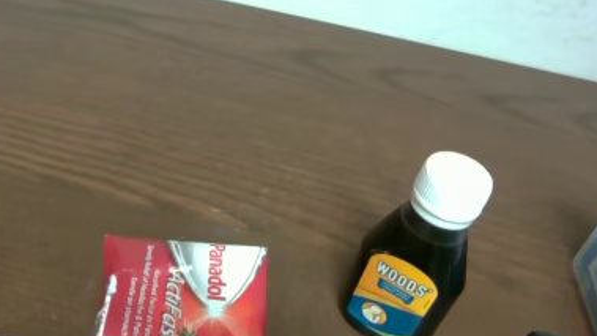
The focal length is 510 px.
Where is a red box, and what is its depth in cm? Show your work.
Location: (180, 328)
Edges: (100, 313), (265, 325)
Size in the image = √((265 - 100)² + (325 - 313)²) = 165 px
True size ≈ 7.6 cm
Depth = focal length · true size / size in the image = 510 · 7.6 / 165 = 23.5 cm
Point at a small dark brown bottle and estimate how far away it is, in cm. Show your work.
Location: (404, 291)
Edges: (382, 221), (465, 279)
Size in the image = √((465 - 382)² + (279 - 221)²) = 101 px
True size ≈ 4.7 cm
Depth = focal length · true size / size in the image = 510 · 4.7 / 101 = 23.7 cm
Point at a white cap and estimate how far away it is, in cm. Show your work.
Location: (452, 188)
Edges: (432, 223), (469, 157)
Size in the image = √((469 - 432)² + (223 - 157)²) = 76 px
True size ≈ 3.3 cm
Depth = focal length · true size / size in the image = 510 · 3.3 / 76 = 22.1 cm
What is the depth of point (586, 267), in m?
0.335
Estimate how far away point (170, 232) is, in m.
0.319
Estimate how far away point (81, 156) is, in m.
0.359
